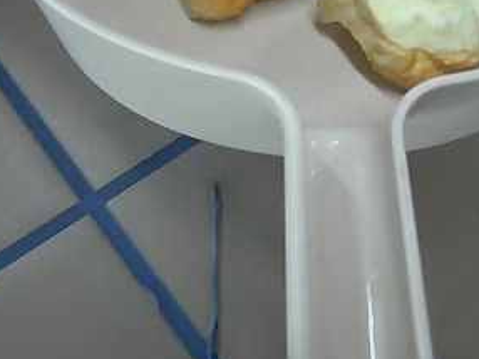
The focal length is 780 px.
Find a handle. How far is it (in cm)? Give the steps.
Location: (359, 343)
Edges: (289, 354), (429, 343)
Apparent span = sqrt((429 - 289)^2 + (354 - 343)^2) = 140 px
Actual span ≈ 2.6 cm
Depth = focal length * actual span / apparent span = 780 * 2.6 / 140 = 14.5 cm
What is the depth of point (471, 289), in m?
0.38
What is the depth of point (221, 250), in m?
0.40
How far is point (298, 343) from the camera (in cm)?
14.5
